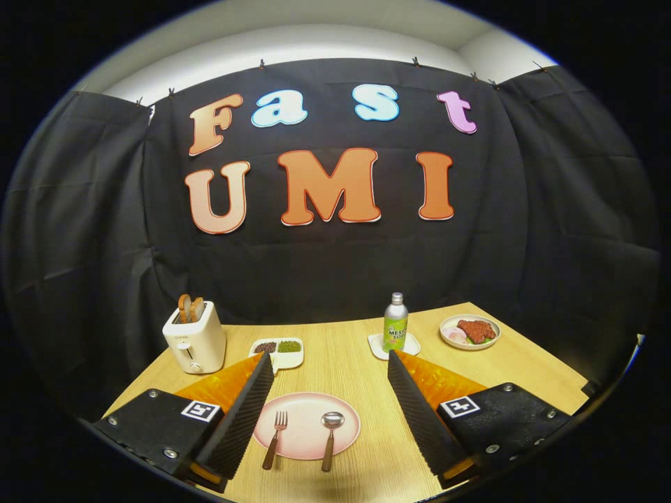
- How far into the scene is the white toaster, counting from the camera?
- 42.4 cm.
- At which pixel can you see a small white dish, and how far away, in cm?
- <279, 351>, 57.1 cm
- Locate a green bottle with one point.
- <395, 323>
- Give the pixel coordinates of the pink plate.
- <307, 409>
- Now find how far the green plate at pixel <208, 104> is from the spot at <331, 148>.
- Can't see any green plate.
- Find the distance between the spot at <170, 339> and the spot at <435, 306>.
- 94.2 cm.
